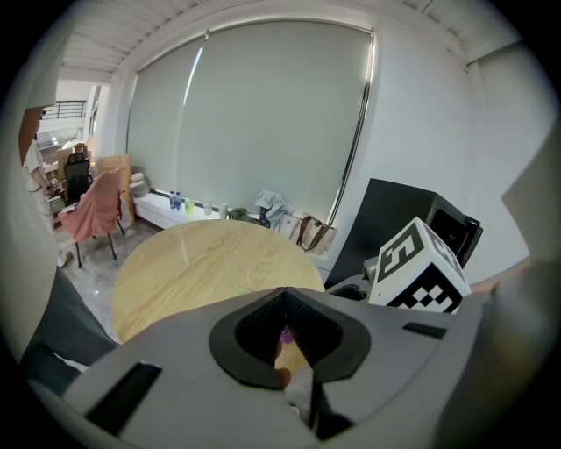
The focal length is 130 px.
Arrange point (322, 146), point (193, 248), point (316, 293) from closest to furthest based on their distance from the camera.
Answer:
1. point (316, 293)
2. point (193, 248)
3. point (322, 146)

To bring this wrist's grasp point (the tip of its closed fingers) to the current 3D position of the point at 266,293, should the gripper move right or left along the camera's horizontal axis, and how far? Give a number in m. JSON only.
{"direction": "left", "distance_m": 0.020}

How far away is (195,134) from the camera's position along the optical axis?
1031 millimetres

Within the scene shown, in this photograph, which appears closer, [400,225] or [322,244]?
[400,225]

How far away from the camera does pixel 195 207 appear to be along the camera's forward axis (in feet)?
4.225

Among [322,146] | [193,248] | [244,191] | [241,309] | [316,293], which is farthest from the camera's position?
[244,191]

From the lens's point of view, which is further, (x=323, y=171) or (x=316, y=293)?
(x=323, y=171)

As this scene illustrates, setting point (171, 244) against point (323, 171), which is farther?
point (323, 171)

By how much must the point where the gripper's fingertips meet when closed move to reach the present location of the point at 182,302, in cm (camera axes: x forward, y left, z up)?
(10.6, 21.7, -11.8)

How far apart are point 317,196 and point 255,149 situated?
659mm

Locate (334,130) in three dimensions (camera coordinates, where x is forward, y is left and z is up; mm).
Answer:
(865, -412, 717)

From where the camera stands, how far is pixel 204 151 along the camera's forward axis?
1.080m

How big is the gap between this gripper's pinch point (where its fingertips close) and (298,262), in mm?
338

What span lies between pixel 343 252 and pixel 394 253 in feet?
2.087

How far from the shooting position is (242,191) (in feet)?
3.806

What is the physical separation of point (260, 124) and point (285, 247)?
3.339 ft

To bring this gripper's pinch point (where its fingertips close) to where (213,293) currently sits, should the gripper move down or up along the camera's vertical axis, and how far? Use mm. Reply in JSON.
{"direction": "down", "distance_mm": 110}

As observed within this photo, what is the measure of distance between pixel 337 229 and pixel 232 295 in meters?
0.889

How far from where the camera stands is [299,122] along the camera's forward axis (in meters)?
0.884

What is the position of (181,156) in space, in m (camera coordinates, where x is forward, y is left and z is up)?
(1.134, 1.064, 0.707)

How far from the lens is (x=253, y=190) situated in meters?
1.143

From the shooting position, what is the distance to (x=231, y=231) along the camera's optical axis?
506 mm

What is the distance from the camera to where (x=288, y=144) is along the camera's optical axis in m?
0.962

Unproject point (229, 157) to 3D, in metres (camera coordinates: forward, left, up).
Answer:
(1.070, 0.466, 0.583)

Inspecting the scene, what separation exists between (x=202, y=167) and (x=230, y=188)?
14.83 inches

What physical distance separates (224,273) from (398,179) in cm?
110.1

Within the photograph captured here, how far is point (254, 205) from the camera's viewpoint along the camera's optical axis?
118.7cm
